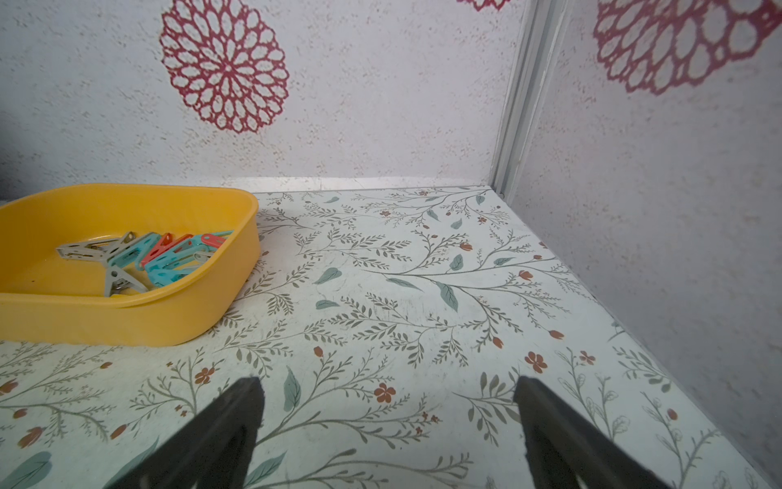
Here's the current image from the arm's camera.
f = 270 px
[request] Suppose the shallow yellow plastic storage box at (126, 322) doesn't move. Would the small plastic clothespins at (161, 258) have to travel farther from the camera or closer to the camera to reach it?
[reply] closer
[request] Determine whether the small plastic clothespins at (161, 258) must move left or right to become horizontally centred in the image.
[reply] right
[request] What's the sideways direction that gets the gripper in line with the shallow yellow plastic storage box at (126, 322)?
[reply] left
